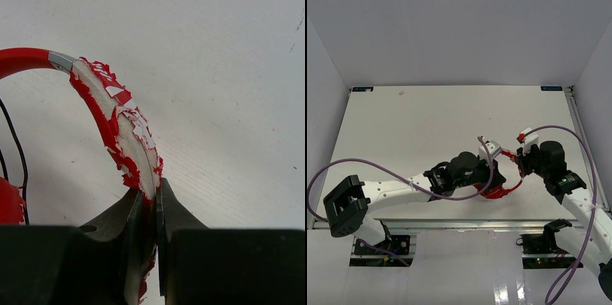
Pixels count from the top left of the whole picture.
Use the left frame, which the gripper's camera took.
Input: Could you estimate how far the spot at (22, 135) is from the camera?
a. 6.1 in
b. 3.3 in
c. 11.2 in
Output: c
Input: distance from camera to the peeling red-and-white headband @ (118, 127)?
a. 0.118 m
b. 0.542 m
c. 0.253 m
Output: a
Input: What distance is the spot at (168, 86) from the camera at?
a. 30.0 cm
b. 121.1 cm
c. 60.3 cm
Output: a
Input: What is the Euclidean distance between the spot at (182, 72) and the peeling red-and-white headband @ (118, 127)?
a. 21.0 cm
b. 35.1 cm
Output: a
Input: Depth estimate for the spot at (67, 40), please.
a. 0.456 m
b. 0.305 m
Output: b
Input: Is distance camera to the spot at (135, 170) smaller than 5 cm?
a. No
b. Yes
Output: a
